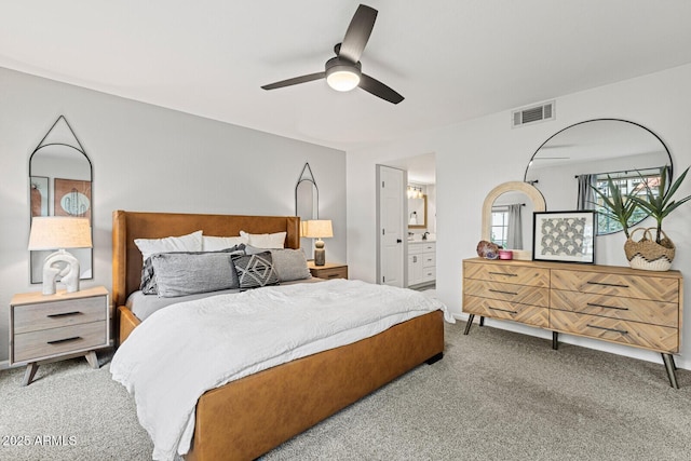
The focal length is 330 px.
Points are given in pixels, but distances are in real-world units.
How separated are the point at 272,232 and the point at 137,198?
1520 millimetres

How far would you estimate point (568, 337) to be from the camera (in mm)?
3279

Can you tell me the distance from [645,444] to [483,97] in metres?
2.95

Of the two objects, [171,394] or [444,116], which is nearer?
[171,394]

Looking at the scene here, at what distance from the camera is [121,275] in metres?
3.03

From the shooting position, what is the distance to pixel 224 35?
7.33 feet

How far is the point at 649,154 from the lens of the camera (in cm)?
286

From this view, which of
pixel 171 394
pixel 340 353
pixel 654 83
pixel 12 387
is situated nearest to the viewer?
pixel 171 394

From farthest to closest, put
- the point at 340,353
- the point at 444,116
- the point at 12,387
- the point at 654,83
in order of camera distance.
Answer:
the point at 444,116 → the point at 654,83 → the point at 12,387 → the point at 340,353

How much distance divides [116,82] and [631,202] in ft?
15.3

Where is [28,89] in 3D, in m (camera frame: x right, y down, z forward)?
(-2.69, -1.20, 2.77)

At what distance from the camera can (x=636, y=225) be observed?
115 inches

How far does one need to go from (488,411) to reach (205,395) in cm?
170

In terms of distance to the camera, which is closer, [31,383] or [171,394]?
[171,394]

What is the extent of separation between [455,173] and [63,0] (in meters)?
3.81

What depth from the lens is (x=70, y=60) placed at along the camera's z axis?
2.57 meters

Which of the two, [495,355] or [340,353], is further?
[495,355]

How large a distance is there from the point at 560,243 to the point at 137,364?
3.66 m

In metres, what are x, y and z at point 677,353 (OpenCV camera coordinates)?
(2.48, 0.92, 2.44)

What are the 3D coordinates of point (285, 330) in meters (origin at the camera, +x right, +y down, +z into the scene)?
(-0.33, 0.56, 1.81)

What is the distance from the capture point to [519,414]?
2.04 meters

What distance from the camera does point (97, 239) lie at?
122 inches

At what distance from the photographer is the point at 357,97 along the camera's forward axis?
10.8ft
